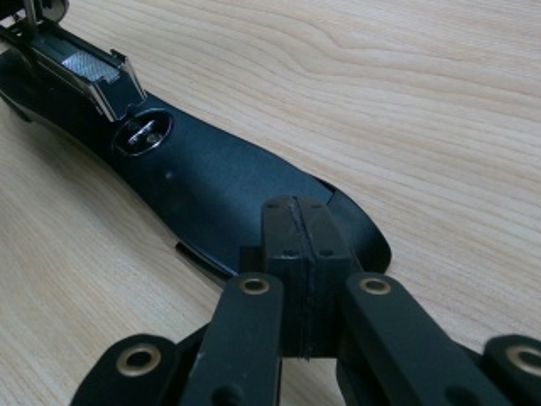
<question>How much greater is the camera distance to pixel <335, 120> than to the metal staple channel at pixel <83, 71> in inches? Reply in plain English.</question>
<answer>Pixel <335, 120> is farther by 1.1 inches.</answer>
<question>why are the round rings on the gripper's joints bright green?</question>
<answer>they aren't green, they're a brassy colour.</answer>
<question>How far from pixel <311, 322> is pixel <335, 120> in inches? Reply in plain English.</question>
<answer>Looks like 4.2 inches.</answer>
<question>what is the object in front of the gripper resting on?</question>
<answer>the stapler is lying on a light wood-grain tabletop.</answer>
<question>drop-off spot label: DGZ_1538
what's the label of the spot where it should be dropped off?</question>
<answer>DGZ_1538</answer>
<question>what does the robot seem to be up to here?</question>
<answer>reaching for or handling a stapler</answer>
<question>is pixel <300, 344> behind pixel <274, 159> depth-wise</question>
<answer>Nope</answer>
